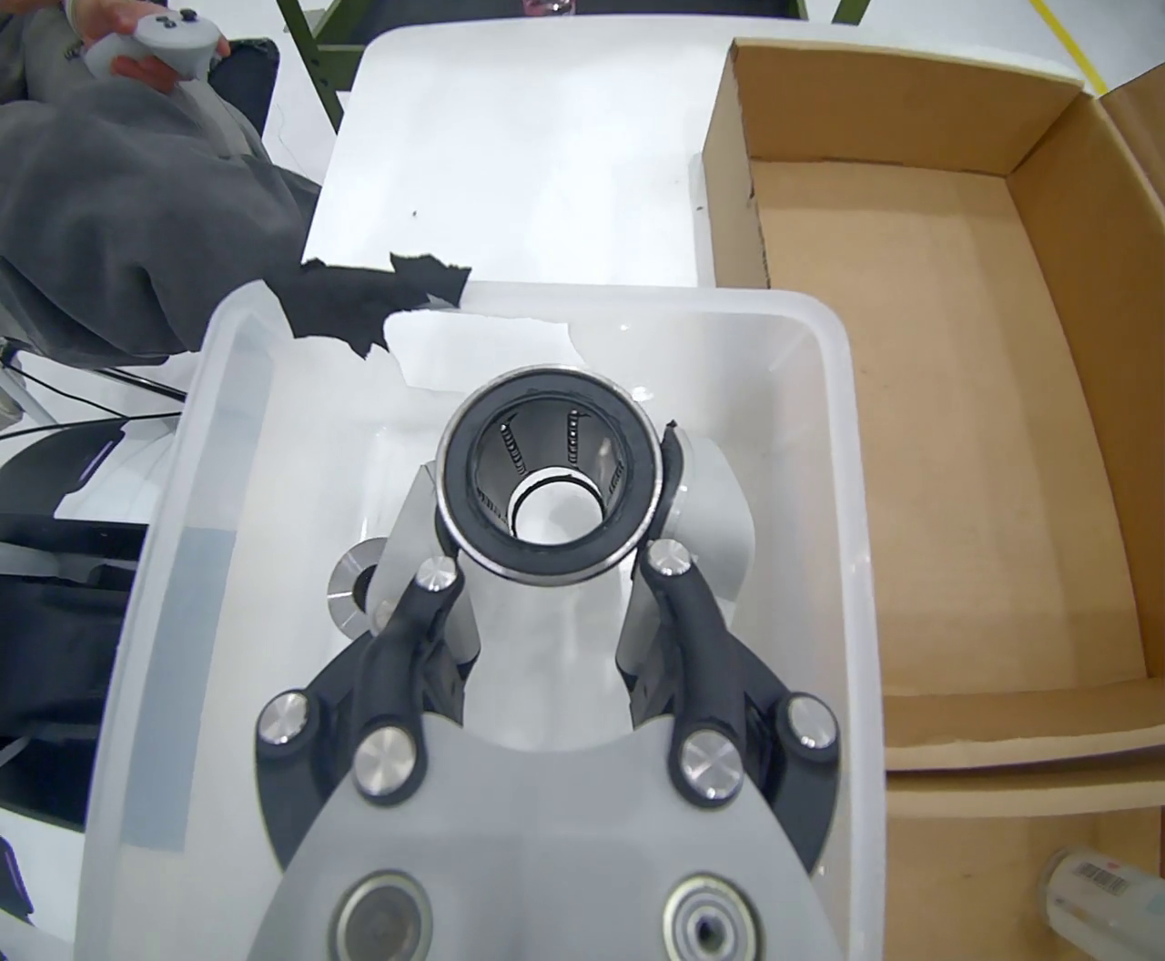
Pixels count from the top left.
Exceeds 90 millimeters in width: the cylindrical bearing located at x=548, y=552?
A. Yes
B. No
B

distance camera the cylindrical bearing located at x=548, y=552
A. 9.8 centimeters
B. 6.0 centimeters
A

